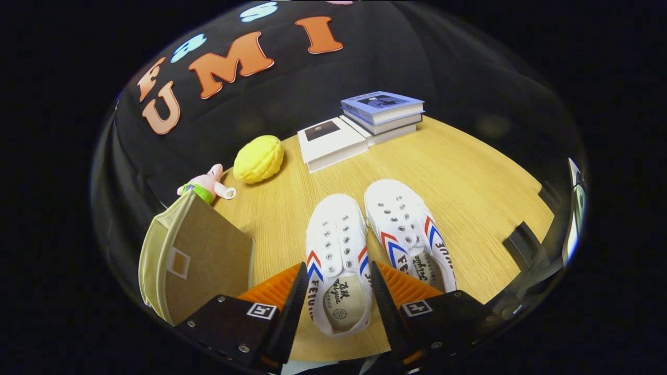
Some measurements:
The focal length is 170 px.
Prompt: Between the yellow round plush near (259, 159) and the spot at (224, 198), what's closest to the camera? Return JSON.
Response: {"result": "yellow round plush near (259, 159)"}

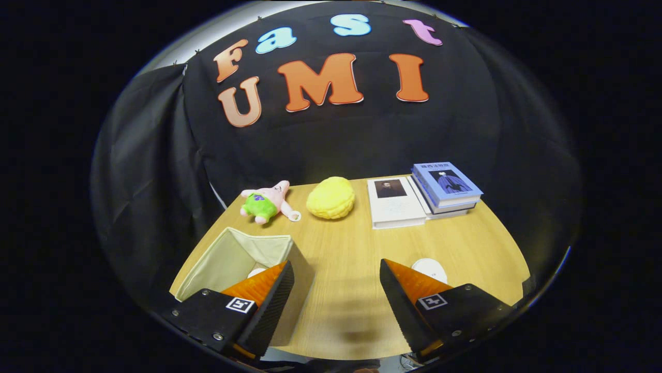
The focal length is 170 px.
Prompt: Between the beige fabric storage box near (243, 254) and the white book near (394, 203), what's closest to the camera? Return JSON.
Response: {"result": "beige fabric storage box"}

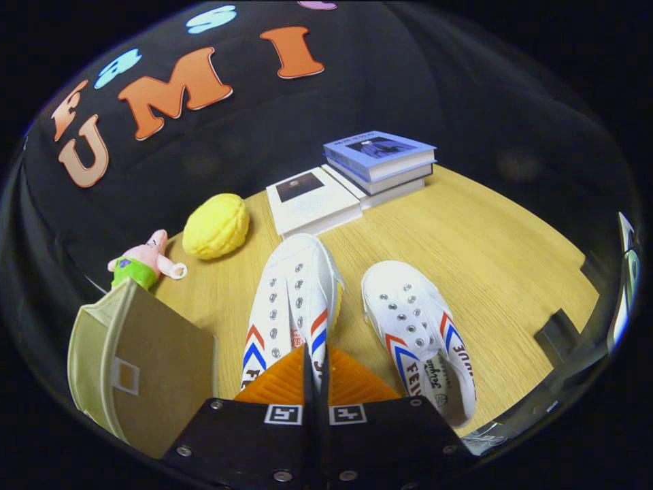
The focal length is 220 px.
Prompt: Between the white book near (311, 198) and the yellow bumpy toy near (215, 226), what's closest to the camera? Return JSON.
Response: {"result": "yellow bumpy toy"}

